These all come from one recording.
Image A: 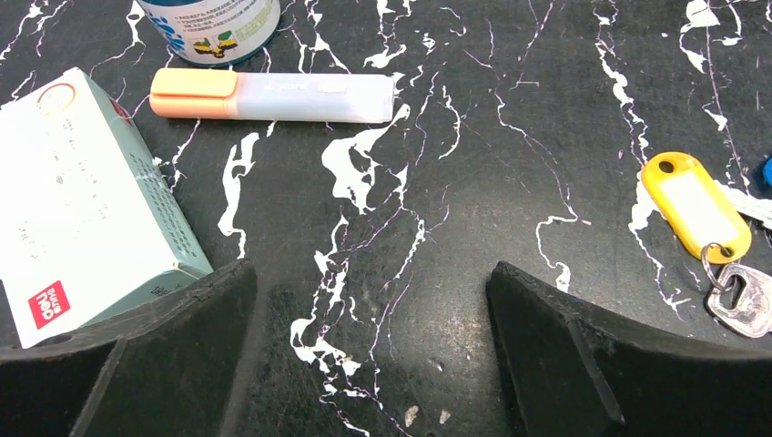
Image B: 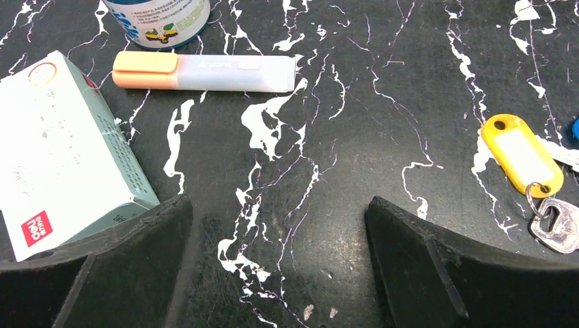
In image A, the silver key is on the right.
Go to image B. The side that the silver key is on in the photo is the right.
